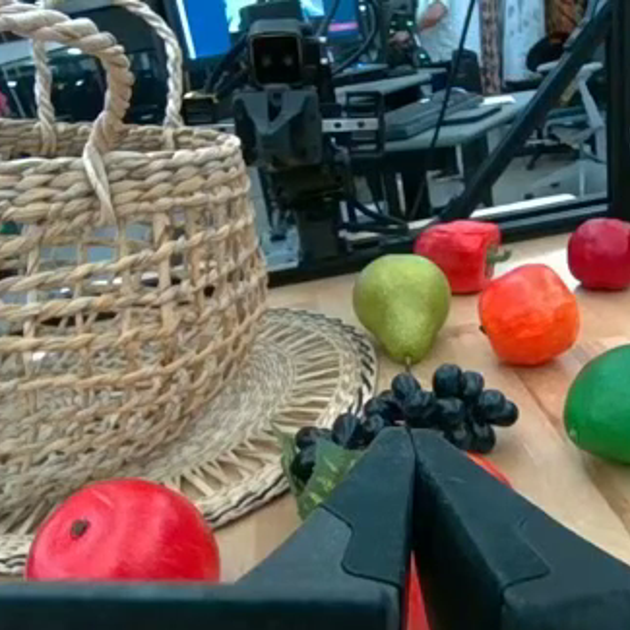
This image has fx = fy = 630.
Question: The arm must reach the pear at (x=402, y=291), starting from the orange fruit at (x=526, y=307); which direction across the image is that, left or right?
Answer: left

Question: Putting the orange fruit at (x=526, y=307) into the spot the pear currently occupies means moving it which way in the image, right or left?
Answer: left

